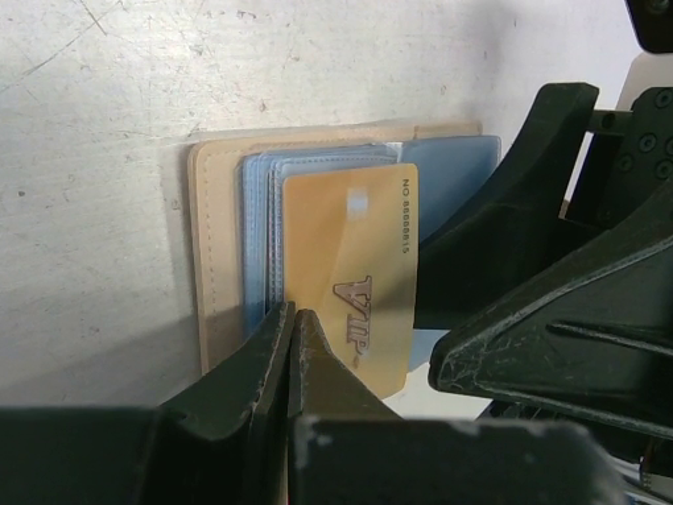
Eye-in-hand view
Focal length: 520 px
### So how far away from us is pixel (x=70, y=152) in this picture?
~10.8 cm

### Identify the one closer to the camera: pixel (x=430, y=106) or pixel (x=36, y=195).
Pixel (x=36, y=195)

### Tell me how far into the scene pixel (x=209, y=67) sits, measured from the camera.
~13.2 cm

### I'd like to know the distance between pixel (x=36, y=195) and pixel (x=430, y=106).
~16.2 cm

